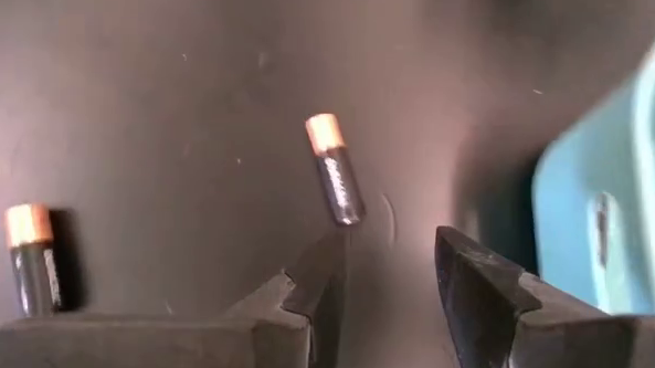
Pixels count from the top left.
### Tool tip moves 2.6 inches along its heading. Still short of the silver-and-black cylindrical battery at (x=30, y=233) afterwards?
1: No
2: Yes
1: No

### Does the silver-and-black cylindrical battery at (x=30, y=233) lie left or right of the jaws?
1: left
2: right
1: left

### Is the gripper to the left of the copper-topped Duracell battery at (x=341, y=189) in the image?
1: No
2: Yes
1: No

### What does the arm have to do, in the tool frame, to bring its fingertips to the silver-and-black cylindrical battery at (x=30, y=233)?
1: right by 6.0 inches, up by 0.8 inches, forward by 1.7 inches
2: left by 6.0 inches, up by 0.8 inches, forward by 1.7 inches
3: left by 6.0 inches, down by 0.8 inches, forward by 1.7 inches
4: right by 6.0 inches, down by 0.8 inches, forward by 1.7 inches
3: left by 6.0 inches, down by 0.8 inches, forward by 1.7 inches

